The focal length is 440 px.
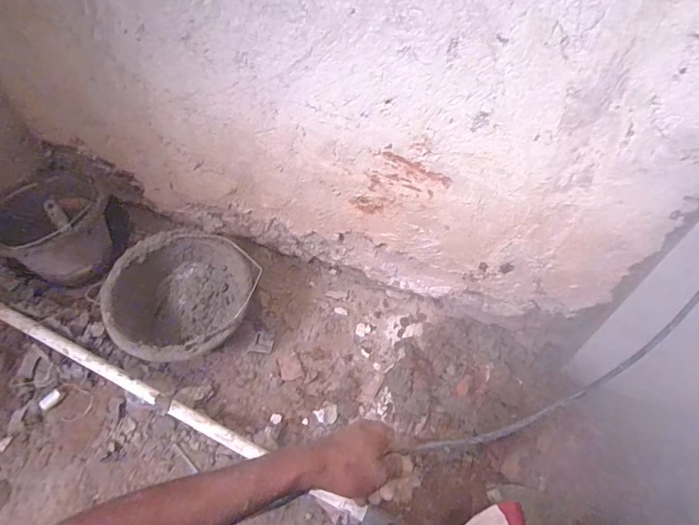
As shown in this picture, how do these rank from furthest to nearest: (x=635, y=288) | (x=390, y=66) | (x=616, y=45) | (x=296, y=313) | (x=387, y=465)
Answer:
1. (x=296, y=313)
2. (x=635, y=288)
3. (x=390, y=66)
4. (x=616, y=45)
5. (x=387, y=465)

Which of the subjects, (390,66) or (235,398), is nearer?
(390,66)

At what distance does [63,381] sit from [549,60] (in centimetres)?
95.6

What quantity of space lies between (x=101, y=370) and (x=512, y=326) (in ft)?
2.627

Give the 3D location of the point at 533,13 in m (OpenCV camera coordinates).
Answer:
(0.203, -0.274, 0.486)

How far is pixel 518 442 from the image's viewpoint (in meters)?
0.791

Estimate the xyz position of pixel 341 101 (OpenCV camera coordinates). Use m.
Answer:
(-0.011, -0.237, 0.651)

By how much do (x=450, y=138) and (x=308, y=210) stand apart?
1.051 ft

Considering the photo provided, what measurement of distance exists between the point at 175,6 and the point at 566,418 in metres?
0.923

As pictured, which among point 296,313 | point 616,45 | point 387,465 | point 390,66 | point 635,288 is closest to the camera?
point 387,465

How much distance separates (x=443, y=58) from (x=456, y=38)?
27mm

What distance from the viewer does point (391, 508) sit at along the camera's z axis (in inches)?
29.63

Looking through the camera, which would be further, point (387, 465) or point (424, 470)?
point (424, 470)

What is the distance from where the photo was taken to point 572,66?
20.05 inches

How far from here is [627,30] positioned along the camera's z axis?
46.5cm

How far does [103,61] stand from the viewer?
28.80 inches

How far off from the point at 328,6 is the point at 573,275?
0.563 m

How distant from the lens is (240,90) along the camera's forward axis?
2.292 feet

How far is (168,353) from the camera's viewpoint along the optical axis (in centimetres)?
74.6

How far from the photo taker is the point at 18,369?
2.722ft

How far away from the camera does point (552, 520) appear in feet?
2.378

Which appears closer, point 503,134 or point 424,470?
point 503,134

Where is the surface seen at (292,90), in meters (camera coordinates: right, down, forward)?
(-0.085, -0.259, 0.663)
